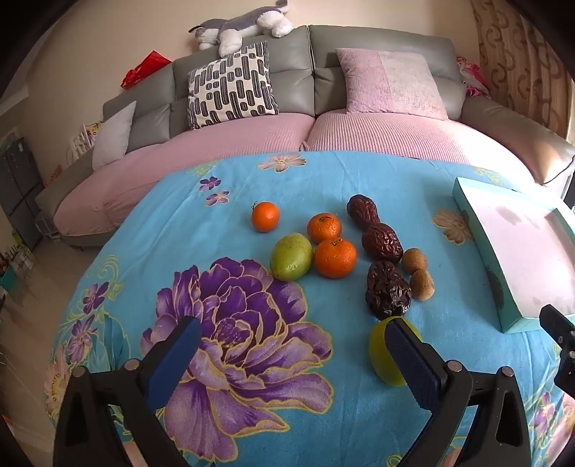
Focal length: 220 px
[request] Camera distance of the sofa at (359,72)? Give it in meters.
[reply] 0.593
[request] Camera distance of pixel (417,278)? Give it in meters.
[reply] 0.167
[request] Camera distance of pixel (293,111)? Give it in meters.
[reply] 0.828
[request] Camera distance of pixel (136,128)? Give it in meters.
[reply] 0.917
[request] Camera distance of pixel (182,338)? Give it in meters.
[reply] 0.084
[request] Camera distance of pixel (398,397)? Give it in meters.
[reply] 0.119
